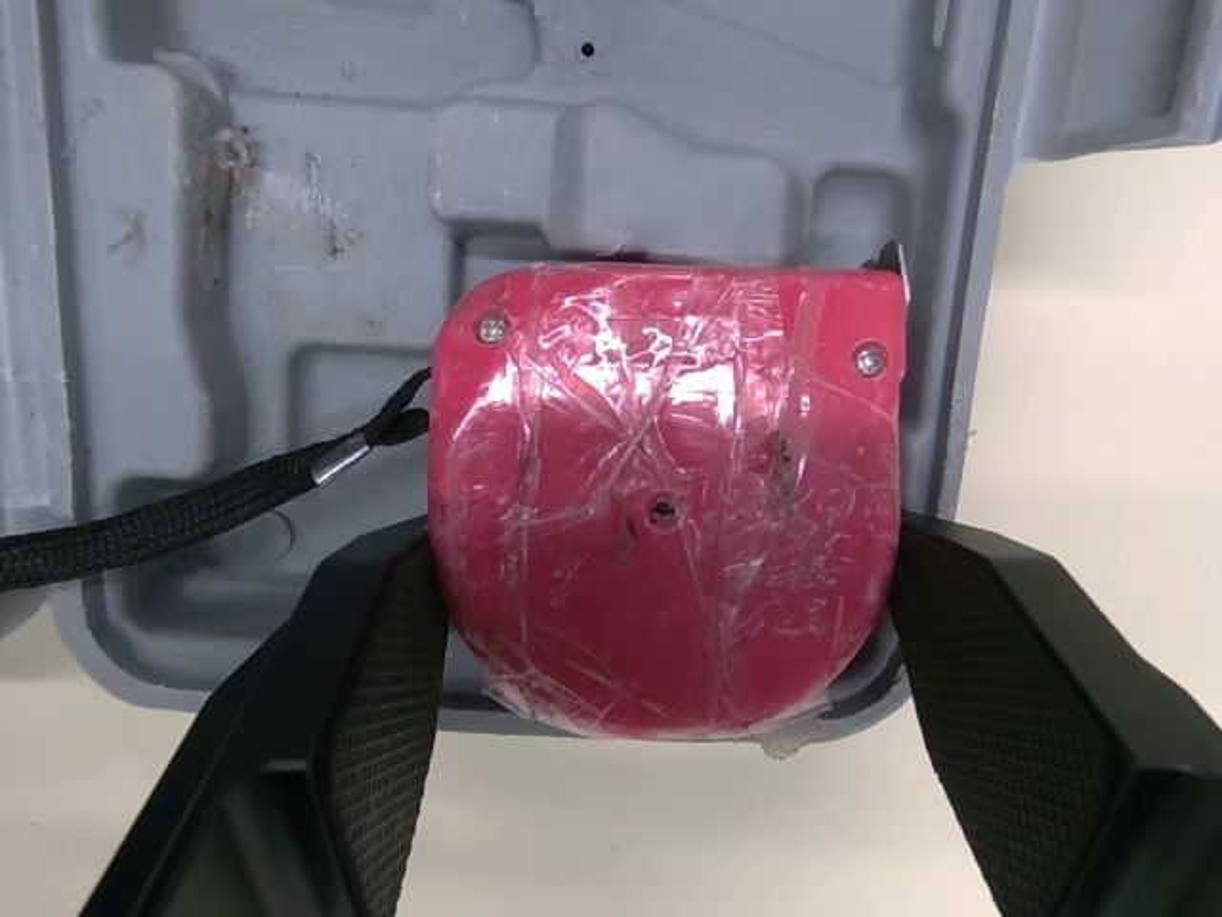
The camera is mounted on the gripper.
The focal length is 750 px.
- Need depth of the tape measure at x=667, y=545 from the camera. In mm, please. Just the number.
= 86
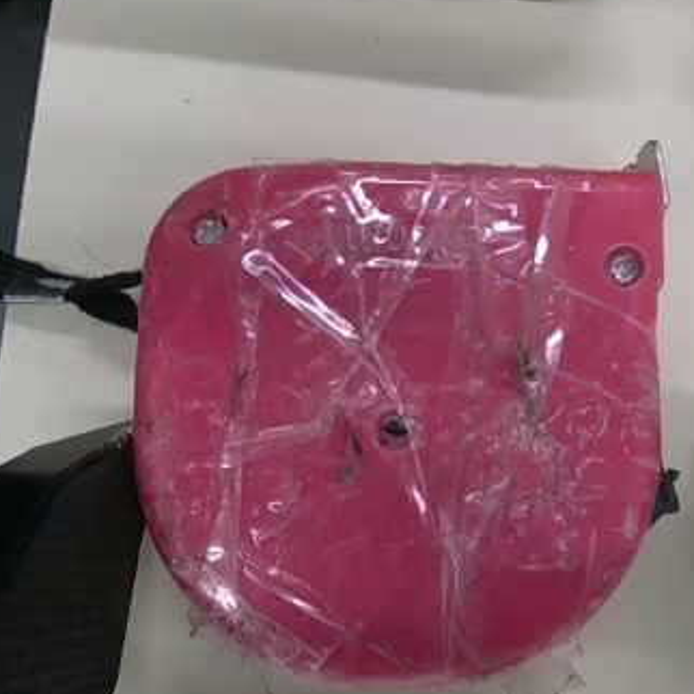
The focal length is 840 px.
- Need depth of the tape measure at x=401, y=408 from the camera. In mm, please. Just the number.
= 86
